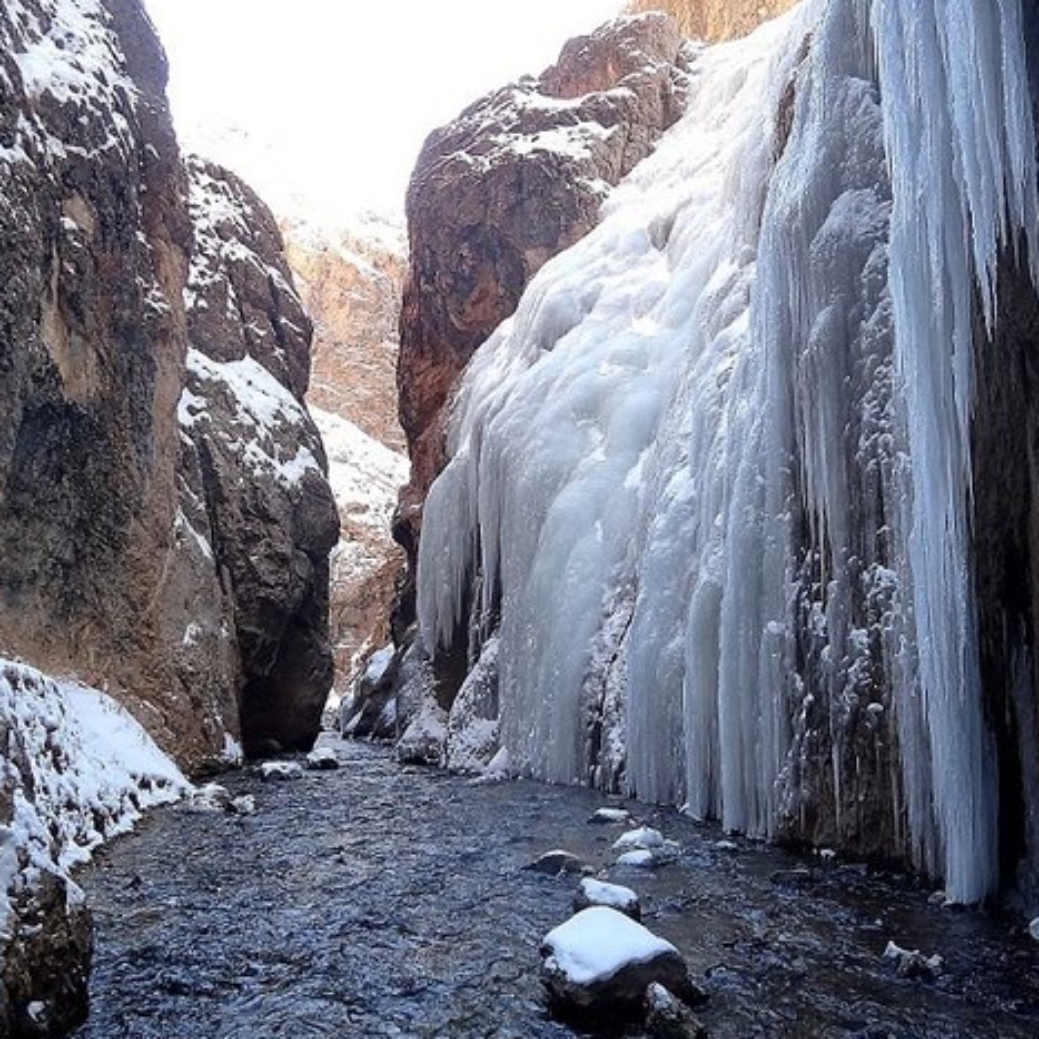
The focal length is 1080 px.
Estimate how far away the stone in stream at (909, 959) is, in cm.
507.4
